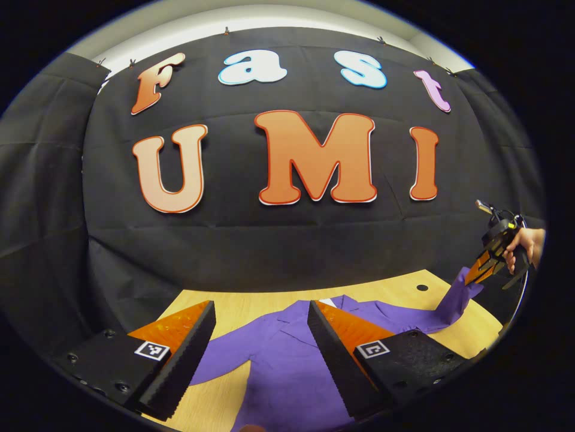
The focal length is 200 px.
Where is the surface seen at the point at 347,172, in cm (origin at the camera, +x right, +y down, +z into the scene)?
(20.5, -16.5, 61.2)

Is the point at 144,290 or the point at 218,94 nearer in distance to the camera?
the point at 218,94

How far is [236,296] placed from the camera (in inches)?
28.71

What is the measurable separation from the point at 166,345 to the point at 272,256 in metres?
0.645

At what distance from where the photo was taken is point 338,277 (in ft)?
2.491

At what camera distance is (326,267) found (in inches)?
28.96

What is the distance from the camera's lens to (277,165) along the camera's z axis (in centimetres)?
59.8

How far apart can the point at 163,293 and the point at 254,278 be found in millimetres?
488

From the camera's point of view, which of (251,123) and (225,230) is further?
(225,230)

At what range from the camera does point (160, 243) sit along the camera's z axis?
0.663m

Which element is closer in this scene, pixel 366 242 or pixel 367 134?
pixel 367 134

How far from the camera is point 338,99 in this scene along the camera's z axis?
55.0 cm

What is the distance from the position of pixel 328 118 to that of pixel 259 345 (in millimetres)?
843

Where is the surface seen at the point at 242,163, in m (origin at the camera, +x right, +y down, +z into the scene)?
(-0.143, -0.198, 0.598)

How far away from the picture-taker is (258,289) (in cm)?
75.5

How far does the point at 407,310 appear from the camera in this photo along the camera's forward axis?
51.8 cm

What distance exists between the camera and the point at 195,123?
21.69 inches

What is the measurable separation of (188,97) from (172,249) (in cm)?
70.3

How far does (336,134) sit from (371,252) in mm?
529

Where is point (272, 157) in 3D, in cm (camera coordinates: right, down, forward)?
(-4.3, -21.4, 59.0)

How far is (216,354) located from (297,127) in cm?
83.0
